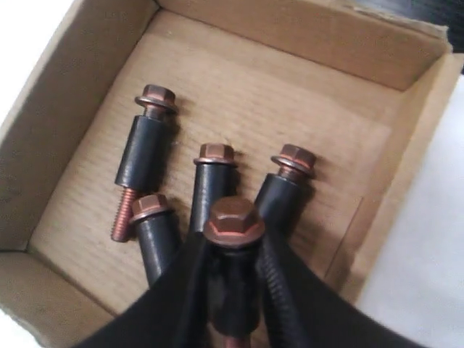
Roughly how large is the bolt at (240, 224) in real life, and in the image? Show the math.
Real span ≈ 1.7 cm
Endpoints: (210, 214), (263, 232)
Span in the image = sqrt((263 - 210)^2 + (232 - 214)^2) = 56 px
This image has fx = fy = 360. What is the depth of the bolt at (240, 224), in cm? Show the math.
Distance from the camera = focal length * real span / span in the image = 360 * 1.7 / 56 = 10.9 cm
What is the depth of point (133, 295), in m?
0.168
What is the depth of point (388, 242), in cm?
15.0
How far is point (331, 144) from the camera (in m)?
0.159
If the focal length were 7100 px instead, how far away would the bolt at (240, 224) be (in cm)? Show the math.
Distance from the camera = focal length * real span / span in the image = 7100 * 1.7 / 56 = 215.5 cm
